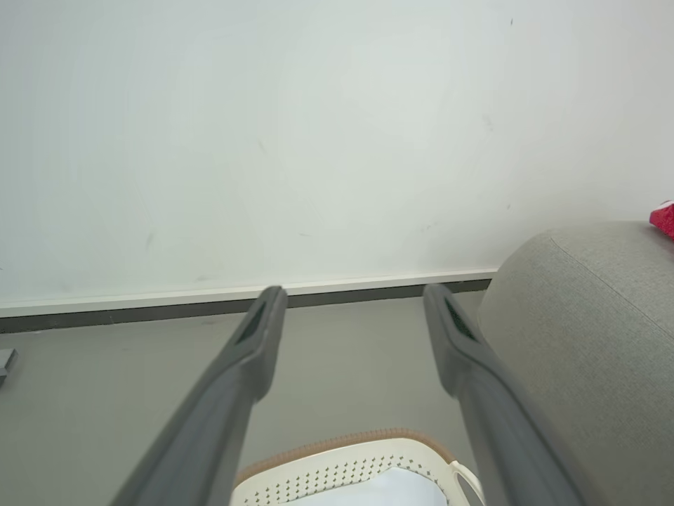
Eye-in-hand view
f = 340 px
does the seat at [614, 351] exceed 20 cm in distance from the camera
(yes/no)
yes

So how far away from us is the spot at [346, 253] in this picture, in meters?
Estimated at 0.773 m.

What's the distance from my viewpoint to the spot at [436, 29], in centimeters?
It's roughly 55.9 cm from the lens.

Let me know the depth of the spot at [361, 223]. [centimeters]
73.7 cm from the camera.

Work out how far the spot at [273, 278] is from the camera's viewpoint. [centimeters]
The spot at [273, 278] sits about 76.3 cm away.

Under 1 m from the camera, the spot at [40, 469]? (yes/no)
yes

